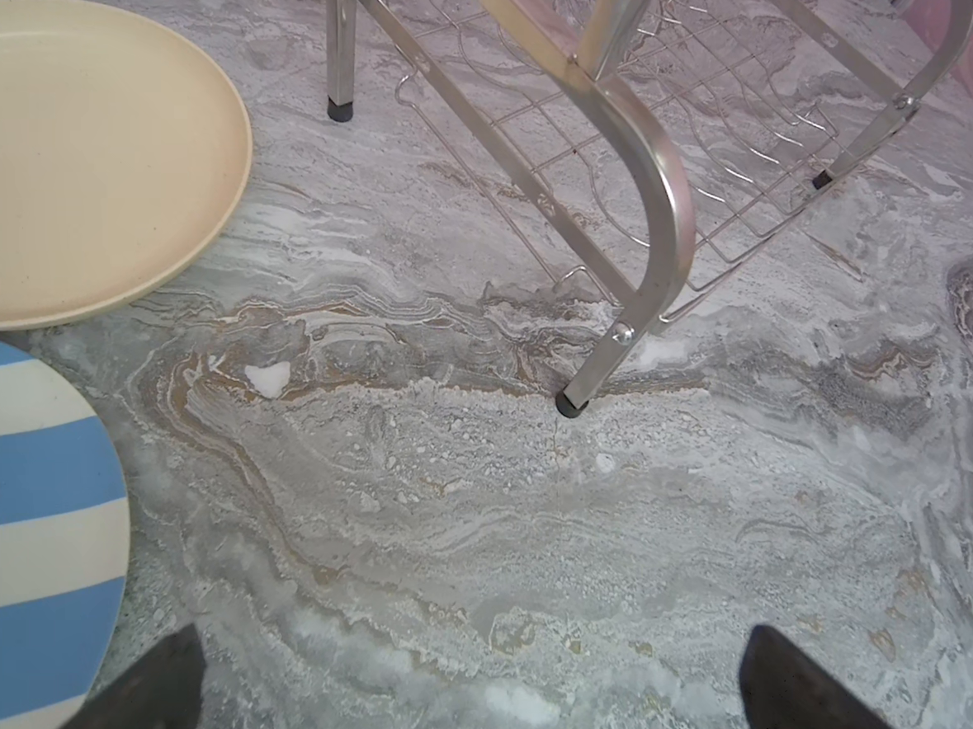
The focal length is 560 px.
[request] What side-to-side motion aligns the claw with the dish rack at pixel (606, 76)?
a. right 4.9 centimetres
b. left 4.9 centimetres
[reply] a.
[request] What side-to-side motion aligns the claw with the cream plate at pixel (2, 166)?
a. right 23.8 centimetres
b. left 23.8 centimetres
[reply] b.
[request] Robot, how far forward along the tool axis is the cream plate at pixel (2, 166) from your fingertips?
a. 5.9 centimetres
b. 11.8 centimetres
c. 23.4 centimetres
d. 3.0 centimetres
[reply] c.
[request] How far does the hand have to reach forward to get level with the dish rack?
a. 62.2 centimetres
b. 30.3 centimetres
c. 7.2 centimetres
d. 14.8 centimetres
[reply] d.
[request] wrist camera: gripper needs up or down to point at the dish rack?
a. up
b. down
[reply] a.
